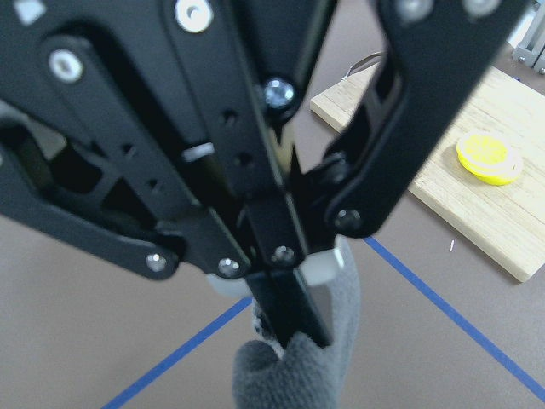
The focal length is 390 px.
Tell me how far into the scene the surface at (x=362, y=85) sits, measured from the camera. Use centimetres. 54.2 centimetres.
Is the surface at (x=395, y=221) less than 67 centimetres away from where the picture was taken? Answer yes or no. Yes.
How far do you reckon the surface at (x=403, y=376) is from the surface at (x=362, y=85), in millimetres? 370 millimetres.
